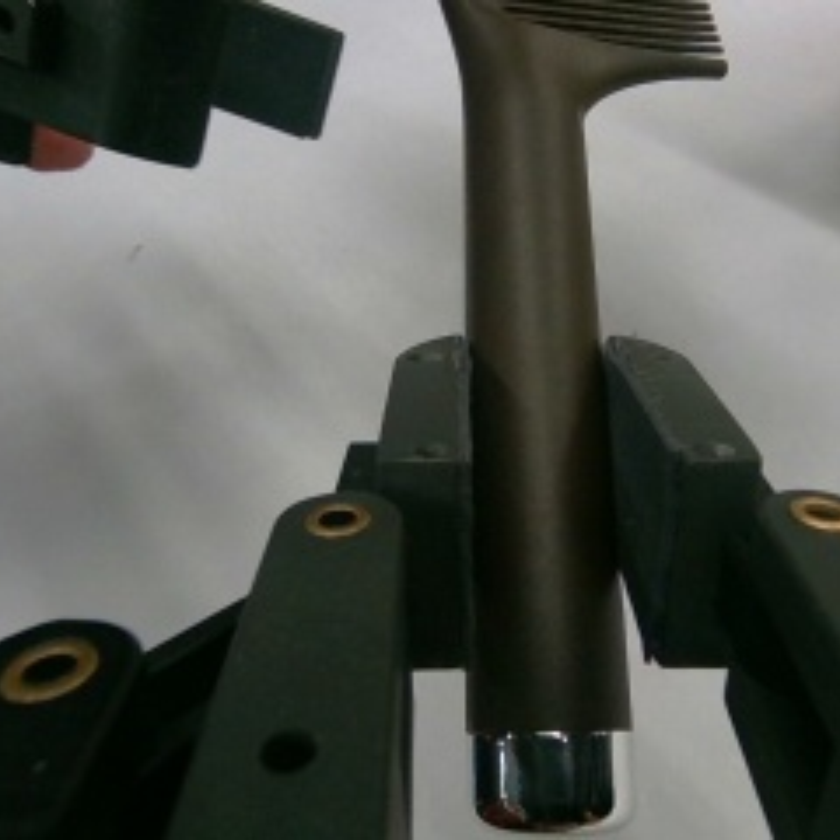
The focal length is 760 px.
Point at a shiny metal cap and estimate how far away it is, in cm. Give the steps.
Position in the image: (547, 775)
Edges: (477, 782), (624, 782)
Size in pixels = 624 - 477 = 147 px
True size ≈ 1.6 cm
Depth = focal length × true size / size in pixels = 760 × 1.6 / 147 = 8.3 cm
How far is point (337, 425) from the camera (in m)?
0.225
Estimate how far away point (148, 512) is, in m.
0.225
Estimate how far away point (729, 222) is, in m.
0.232
